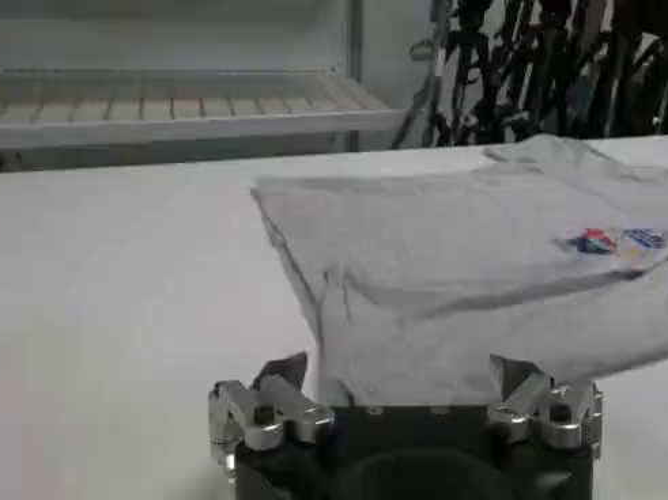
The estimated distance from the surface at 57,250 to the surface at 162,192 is thirteen centimetres.
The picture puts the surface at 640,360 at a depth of thirty centimetres.
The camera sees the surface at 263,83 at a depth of one hundred fourteen centimetres.
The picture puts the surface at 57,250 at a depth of forty centimetres.
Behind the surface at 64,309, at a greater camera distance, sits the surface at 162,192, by sixteen centimetres.
